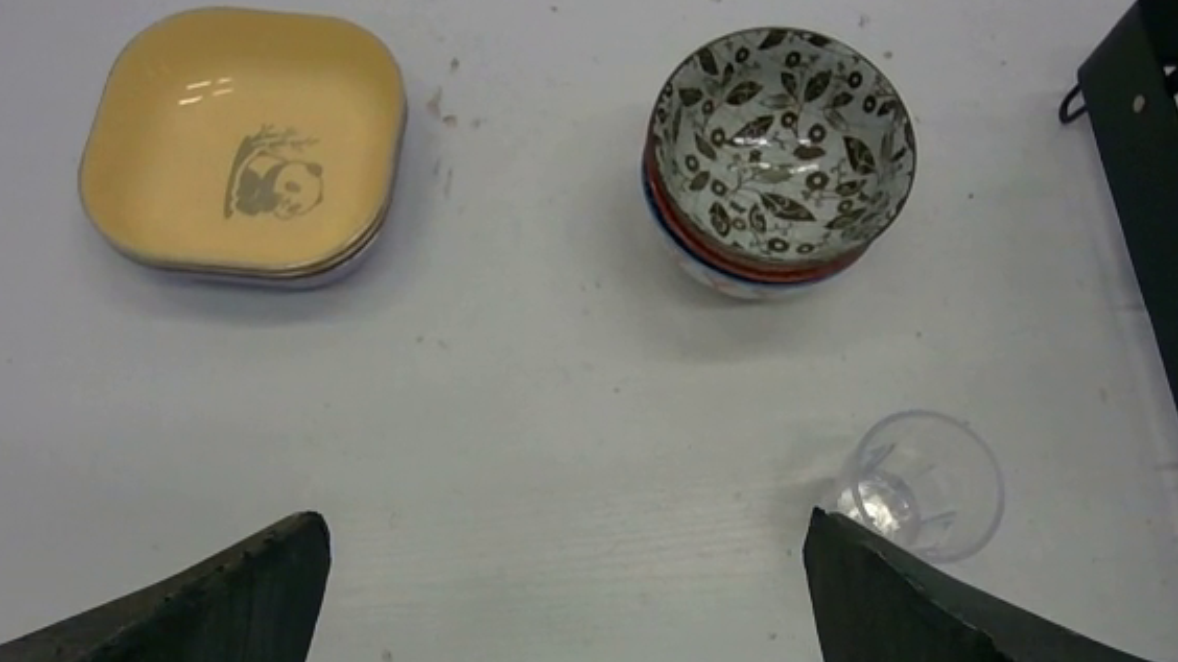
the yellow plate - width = 14 centimeters
